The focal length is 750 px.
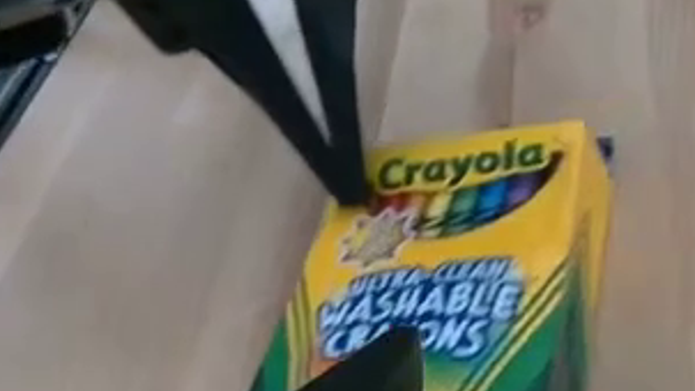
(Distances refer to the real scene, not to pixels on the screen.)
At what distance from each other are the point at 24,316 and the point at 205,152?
82 mm

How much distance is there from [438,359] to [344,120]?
0.077 m

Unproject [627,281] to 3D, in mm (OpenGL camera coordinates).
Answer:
(71, -22, -180)

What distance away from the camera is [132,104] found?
13.41 inches

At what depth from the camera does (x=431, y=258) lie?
0.609 ft

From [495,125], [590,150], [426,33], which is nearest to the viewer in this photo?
[590,150]

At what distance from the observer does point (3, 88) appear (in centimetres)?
39.5

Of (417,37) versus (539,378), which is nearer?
(539,378)

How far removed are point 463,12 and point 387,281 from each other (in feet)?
0.465

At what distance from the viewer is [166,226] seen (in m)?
0.275

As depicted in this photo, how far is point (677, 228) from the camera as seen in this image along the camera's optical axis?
7.24 inches

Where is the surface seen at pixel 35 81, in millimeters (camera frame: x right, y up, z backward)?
(-143, 53, -391)

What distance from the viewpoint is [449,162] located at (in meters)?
0.207

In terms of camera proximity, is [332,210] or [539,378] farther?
[332,210]

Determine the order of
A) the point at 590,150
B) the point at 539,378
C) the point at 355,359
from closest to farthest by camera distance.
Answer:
1. the point at 355,359
2. the point at 539,378
3. the point at 590,150

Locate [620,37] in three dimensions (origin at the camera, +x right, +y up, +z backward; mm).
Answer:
(92, 54, -242)

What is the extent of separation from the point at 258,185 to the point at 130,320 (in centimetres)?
6.0

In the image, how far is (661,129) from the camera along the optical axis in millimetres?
208

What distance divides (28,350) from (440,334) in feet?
0.503

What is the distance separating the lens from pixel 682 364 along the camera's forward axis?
0.525 ft

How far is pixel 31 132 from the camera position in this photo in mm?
360

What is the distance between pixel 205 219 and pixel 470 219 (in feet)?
0.366
